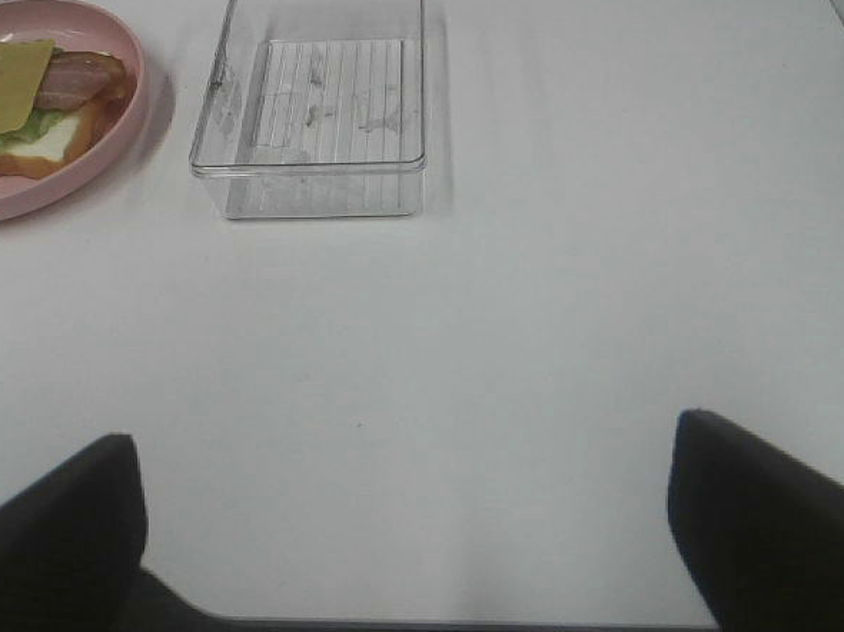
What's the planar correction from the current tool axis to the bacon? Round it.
Left: 20 centimetres; up: 3 centimetres.
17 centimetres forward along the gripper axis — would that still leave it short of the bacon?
Yes.
